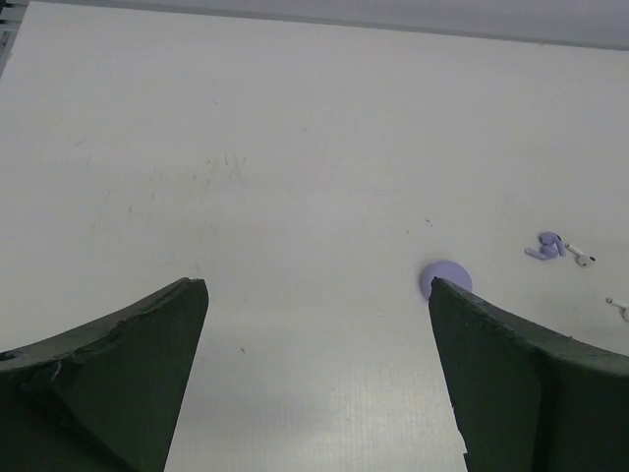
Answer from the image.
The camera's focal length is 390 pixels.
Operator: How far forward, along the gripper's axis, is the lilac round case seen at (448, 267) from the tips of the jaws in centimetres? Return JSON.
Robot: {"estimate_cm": 14.6}
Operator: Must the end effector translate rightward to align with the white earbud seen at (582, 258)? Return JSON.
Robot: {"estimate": true}
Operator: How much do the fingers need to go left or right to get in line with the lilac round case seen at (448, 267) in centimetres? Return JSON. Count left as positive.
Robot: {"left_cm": -13.2}
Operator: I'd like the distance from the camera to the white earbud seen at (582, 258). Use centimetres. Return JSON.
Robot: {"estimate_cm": 41.9}
